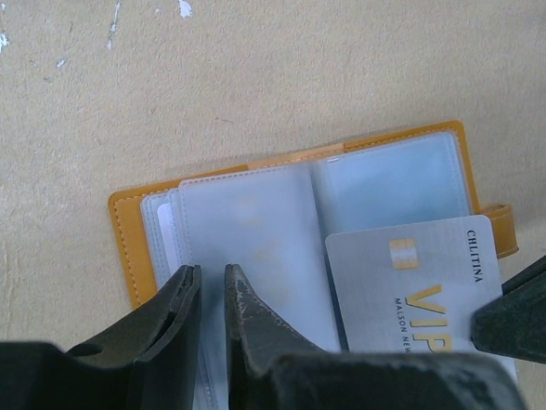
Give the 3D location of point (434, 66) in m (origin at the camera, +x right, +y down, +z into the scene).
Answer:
(0.073, -0.063, 0.189)

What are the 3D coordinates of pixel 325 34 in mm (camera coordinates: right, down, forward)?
(22, -73, 174)

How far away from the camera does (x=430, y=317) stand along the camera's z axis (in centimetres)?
14.6

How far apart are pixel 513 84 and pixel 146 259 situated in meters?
0.19

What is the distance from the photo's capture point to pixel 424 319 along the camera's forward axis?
14.7 cm

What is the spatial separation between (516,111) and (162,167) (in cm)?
17.0

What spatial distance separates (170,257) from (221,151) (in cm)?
4.8

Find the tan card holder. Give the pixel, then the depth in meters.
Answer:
(131, 231), 0.154 meters

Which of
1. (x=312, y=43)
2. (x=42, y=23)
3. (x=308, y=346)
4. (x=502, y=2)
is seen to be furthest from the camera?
(x=502, y=2)

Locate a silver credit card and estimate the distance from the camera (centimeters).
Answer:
[409, 287], 14.6 centimeters

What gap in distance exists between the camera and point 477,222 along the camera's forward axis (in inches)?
5.36

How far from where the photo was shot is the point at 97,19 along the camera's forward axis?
5.83 inches

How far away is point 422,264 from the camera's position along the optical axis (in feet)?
0.47

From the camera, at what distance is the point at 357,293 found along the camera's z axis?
0.501 ft

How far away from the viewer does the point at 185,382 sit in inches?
3.81

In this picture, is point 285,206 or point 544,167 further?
point 544,167

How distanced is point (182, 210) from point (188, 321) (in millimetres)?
59

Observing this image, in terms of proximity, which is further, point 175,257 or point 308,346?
point 175,257

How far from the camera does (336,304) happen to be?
0.537ft
